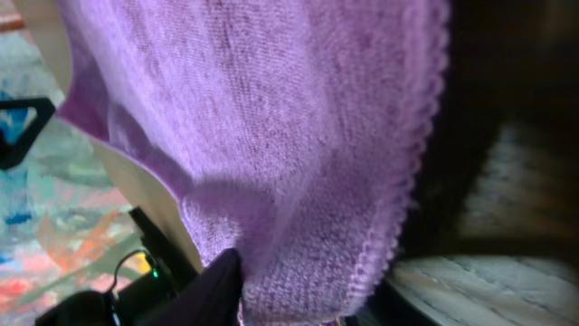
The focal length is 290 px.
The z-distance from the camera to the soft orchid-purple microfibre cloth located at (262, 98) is 3.3 inches.
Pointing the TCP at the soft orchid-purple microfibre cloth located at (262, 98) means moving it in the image up.
